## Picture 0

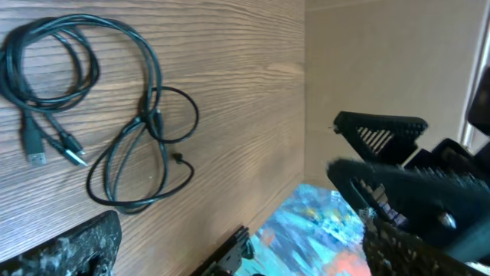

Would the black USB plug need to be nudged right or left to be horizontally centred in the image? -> Right.
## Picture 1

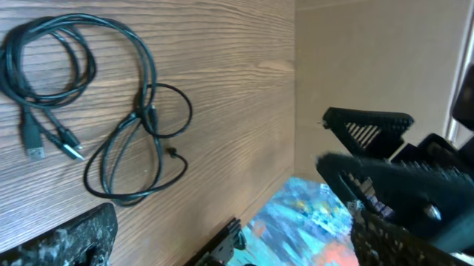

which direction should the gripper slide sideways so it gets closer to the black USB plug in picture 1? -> Left.
